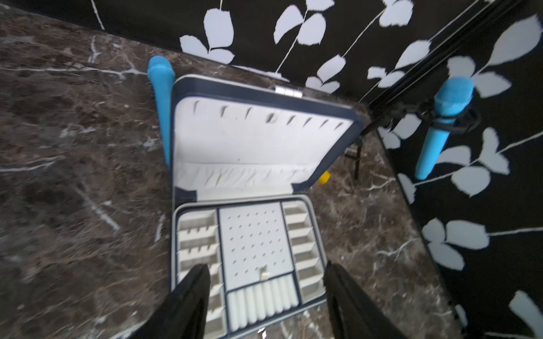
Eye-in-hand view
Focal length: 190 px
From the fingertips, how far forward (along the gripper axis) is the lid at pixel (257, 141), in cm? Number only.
16.9

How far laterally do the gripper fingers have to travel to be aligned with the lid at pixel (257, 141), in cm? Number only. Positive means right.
-1.2

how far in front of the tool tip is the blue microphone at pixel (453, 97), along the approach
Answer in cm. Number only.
27.5

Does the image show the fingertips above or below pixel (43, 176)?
below

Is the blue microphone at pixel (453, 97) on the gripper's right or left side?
right

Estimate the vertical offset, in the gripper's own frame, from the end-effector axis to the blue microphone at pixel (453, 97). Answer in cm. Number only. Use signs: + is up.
3.8

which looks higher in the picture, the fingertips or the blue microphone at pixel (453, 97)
the blue microphone at pixel (453, 97)

